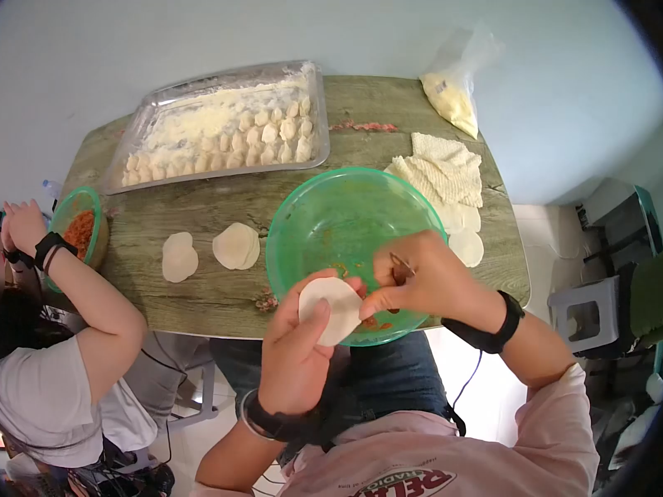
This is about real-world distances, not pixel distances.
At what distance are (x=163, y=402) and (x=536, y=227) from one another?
75.97 inches

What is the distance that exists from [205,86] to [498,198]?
73.5 cm

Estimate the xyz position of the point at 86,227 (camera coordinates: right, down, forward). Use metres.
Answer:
(-0.523, -0.039, 0.353)

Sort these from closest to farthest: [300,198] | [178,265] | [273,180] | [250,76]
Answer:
[300,198]
[178,265]
[273,180]
[250,76]

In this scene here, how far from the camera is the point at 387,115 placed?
492 mm

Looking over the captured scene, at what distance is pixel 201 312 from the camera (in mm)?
348

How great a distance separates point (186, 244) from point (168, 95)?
1.480ft

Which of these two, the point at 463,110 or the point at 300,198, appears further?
the point at 463,110

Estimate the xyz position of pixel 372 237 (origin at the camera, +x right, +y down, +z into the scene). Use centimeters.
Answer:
(6.5, -1.8, 40.1)

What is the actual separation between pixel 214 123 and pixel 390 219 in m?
0.43

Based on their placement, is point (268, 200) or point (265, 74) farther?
point (265, 74)

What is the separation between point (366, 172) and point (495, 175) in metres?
0.32

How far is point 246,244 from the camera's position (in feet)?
1.25

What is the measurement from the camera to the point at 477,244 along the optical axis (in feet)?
1.32

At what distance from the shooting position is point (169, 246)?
1.245ft

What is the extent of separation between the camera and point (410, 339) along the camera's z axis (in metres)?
0.52

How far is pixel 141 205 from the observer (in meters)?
0.40

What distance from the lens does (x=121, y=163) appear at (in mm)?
407

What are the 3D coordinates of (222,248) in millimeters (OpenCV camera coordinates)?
(-172, 0, 379)

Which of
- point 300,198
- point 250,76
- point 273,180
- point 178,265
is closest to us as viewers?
point 300,198

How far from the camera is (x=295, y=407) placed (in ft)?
0.62

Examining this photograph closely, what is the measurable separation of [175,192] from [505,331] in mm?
547

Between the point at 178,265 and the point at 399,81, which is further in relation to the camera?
the point at 399,81
